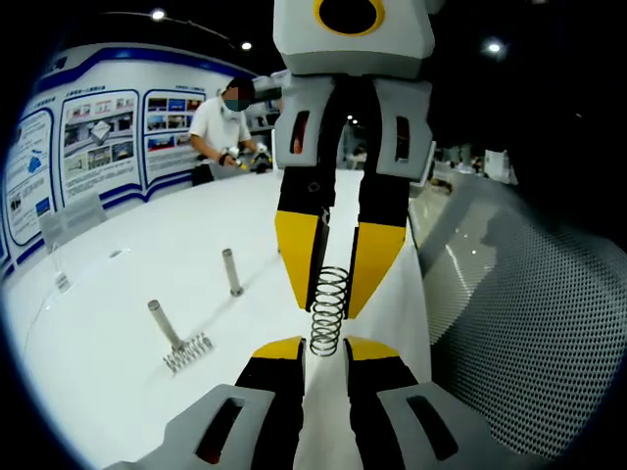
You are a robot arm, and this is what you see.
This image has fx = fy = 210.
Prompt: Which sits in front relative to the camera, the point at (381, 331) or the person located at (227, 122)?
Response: The closer one is the point at (381, 331).

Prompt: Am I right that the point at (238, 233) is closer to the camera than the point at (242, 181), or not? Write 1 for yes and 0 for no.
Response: 1

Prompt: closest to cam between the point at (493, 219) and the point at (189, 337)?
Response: Looks like the point at (189, 337).

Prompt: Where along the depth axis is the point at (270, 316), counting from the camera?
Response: Depth: 20.5 cm.

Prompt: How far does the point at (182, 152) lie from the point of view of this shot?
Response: Depth: 197.0 cm.

